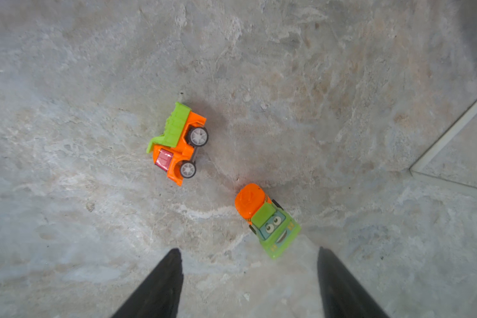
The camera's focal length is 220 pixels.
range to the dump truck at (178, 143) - 14.7 centimeters.
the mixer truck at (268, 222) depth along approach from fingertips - 5.0 centimeters.
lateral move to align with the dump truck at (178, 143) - Left by 4.6 centimeters.
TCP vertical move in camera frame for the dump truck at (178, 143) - Up.
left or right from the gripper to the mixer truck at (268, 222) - Right.
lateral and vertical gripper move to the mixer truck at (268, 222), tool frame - Right by 1.5 centimeters, down by 3.2 centimeters.
